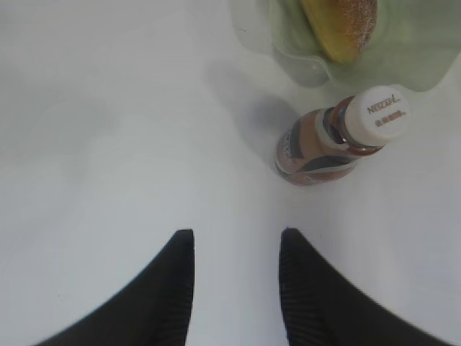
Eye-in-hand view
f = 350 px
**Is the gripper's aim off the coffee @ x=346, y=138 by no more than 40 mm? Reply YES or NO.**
NO

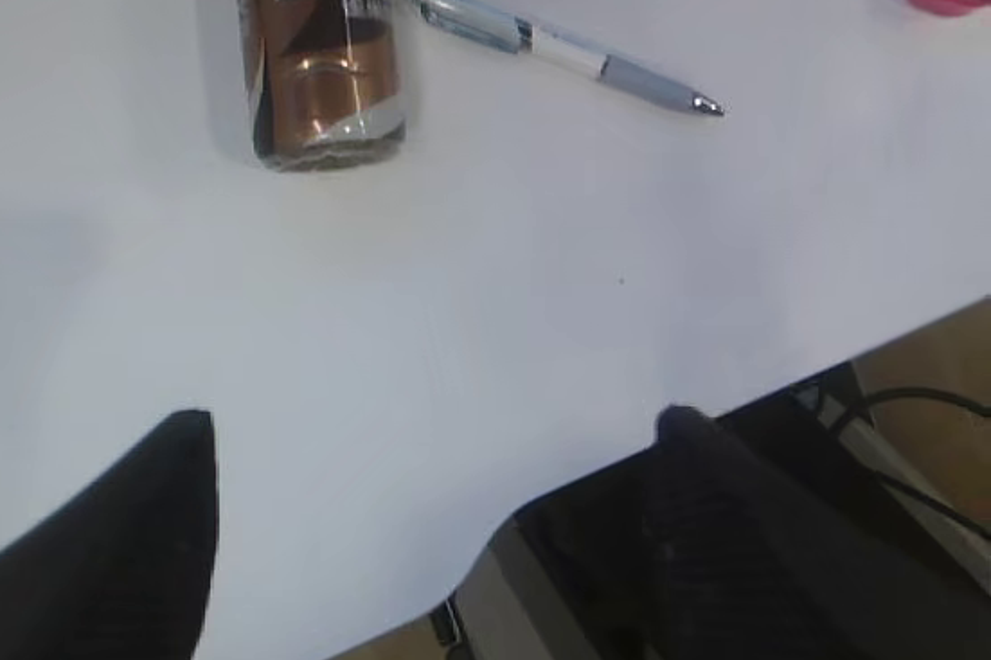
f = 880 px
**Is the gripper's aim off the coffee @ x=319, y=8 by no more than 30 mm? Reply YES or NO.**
NO

